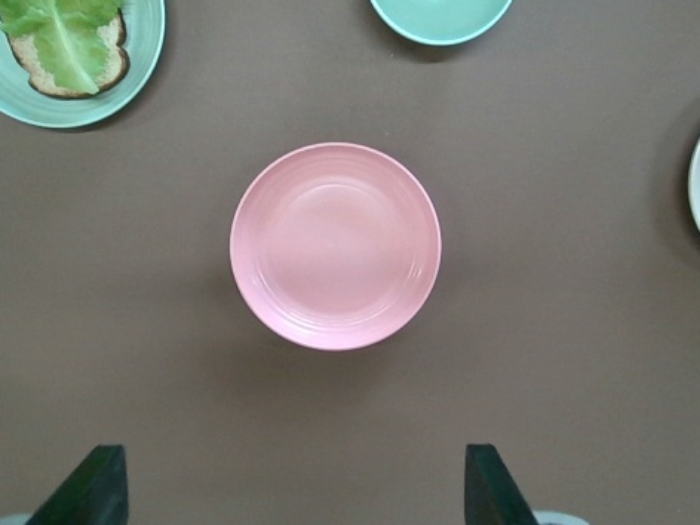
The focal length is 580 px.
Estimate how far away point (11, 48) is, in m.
0.516
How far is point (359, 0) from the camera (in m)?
0.529
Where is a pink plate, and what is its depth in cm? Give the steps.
Pixel: (335, 245)
Opposite edges: (261, 172), (410, 321)
Span in the image = sqrt((410 - 261)^2 + (321 - 172)^2) = 211 px
True span: about 19.9 cm
Distance = focal length * true span / span in the image = 580 * 19.9 / 211 = 54.7 cm
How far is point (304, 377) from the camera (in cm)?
58.4
